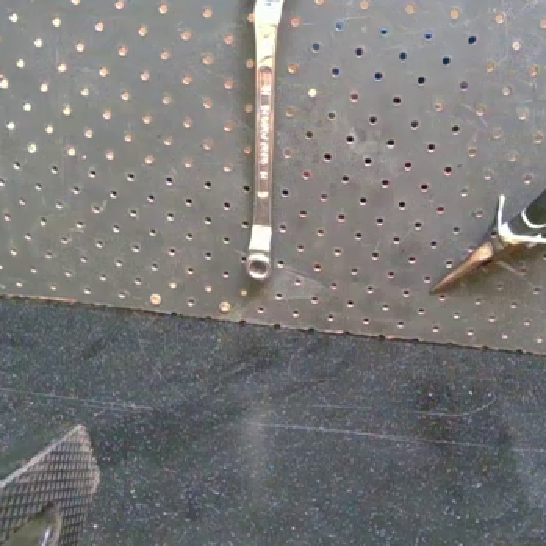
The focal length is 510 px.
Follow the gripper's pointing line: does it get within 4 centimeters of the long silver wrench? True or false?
false

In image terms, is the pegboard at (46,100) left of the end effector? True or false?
true

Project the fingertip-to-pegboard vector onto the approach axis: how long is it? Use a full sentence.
Ignoring sideways offset, the pegboard is ahead of the fingertips along the tool axis by 25.1 centimeters.

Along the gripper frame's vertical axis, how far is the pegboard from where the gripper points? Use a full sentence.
Relative to where the jaws point in the wrist view, the pegboard is 2.5 centimeters up.

